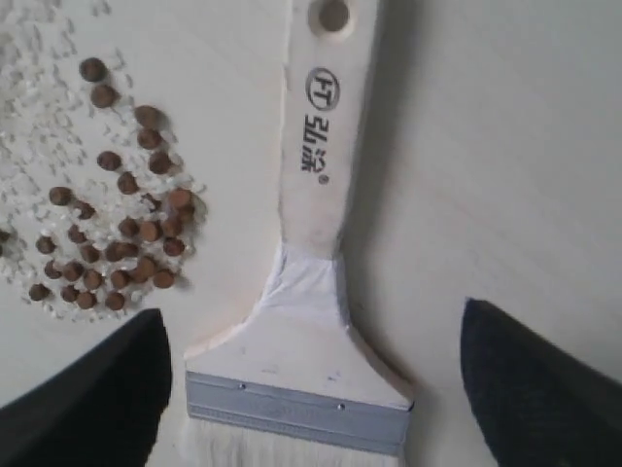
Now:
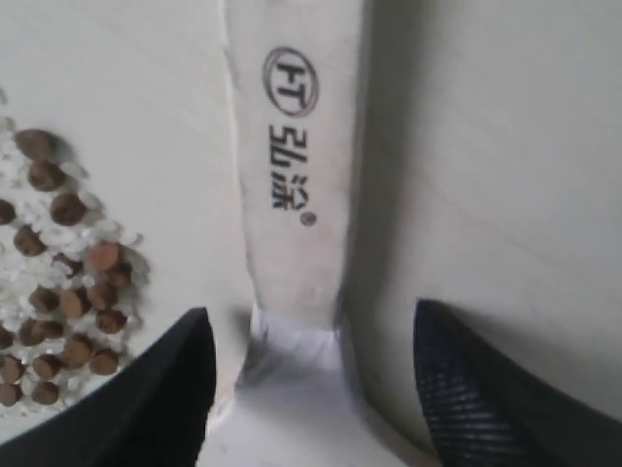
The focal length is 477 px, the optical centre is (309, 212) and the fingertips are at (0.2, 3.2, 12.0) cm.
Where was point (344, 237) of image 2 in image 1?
[346, 194]
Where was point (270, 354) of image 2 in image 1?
[286, 276]
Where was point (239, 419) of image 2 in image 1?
[258, 326]
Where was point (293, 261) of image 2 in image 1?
[309, 208]
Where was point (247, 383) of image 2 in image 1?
[266, 299]
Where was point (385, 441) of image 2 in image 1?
[360, 351]
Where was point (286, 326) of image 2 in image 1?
[299, 255]
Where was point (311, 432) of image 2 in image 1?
[308, 340]
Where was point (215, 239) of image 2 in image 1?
[256, 193]
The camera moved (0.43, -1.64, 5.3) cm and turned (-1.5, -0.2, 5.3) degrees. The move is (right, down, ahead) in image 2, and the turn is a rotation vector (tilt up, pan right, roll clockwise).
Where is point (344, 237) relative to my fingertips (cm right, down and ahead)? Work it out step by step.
Match in image 1: (346, 194)
Lens distortion: small
Corrected for the turn = (346, 194) rotated by (1.5, 0.2, -5.3) degrees = (345, 178)
Shift in y = 178 - 237 = -59 px
Pixels from centre = 178 - 212 = -34 px
Depth = (focal length * move down - pixels from centre * move ahead) / shift = (477 * (-1.64) - (-34) * 5.3) / (-59) = (-782.28 - (-180.2)) / (-59) = -602.08 / (-59) = 10.2 cm
Right of the camera = (x - centre x) * depth / focal length = (344 - 309) * 10.2 / 477 = 0.7 cm
Down from the camera = (y - centre y) * depth / focal length = (237 - 212) * 10.2 / 477 = 0.5 cm
Offset = (right, down, depth) - fingertips = (0.7, 0.5, 10.2) - (0.2, 3.2, 12.0) = (0.5, -2.7, -1.8) cm
Between the fingers? no
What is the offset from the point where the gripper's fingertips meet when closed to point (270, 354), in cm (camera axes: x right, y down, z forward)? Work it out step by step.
Match in image 1: (286, 276)
Lens distortion: small
Corrected for the turn = (286, 276) rotated by (1.5, 0.2, -5.3) degrees = (293, 265)
Shift in y = 265 - 354 = -89 px
Pixels from centre = 265 - 212 = 53 px
Depth = (focal length * move down - pixels from centre * move ahead) / shift = (477 * (-1.64) - 53 * 5.3) / (-89) = (-782.28 - 280.9) / (-89) = -1063.18 / (-89) = 11.9 cm
Right of the camera = (x - centre x) * depth / focal length = (270 - 309) * 11.9 / 477 = -1.0 cm
Down from the camera = (y - centre y) * depth / focal length = (354 - 212) * 11.9 / 477 = 3.5 cm
Offset = (right, down, depth) - fingertips = (-1.0, 3.5, 11.9) - (0.2, 3.2, 12.0) = (-1.2, 0.3, -0.1) cm
Between the fingers? yes
